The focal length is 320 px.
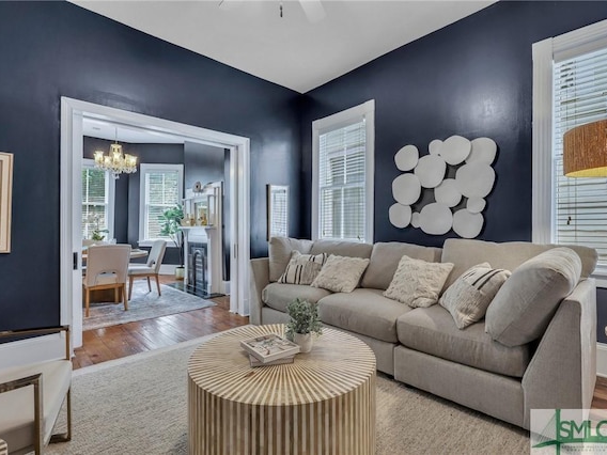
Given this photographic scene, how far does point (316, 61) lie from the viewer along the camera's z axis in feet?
13.0

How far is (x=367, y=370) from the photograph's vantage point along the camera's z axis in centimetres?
150

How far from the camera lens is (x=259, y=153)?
173 inches

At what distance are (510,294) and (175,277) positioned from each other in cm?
664

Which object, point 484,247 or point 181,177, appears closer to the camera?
point 484,247

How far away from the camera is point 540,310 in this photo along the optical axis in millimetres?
1677

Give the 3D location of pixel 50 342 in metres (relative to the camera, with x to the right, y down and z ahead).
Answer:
(-2.19, 0.99, 2.75)

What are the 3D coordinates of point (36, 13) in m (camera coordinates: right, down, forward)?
(-2.26, -1.81, 2.69)

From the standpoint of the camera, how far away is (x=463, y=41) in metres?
3.19

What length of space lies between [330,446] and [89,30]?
3841mm

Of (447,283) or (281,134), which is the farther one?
(281,134)

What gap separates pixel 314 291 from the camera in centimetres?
315

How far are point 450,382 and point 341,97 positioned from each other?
3600mm

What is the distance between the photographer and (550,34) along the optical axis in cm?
268

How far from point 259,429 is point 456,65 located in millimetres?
3558

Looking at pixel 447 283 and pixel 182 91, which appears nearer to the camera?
pixel 447 283

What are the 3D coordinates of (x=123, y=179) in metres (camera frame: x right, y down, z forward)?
(-4.26, -1.12, 7.55)

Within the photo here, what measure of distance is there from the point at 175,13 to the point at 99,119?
1.25 meters

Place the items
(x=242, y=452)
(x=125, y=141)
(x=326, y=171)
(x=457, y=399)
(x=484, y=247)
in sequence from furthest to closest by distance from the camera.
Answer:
(x=125, y=141) > (x=326, y=171) > (x=484, y=247) > (x=457, y=399) > (x=242, y=452)

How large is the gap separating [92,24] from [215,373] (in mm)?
3412

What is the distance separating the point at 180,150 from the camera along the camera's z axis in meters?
7.77

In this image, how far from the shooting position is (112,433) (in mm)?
1785

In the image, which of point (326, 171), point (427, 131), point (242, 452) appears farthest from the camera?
point (326, 171)
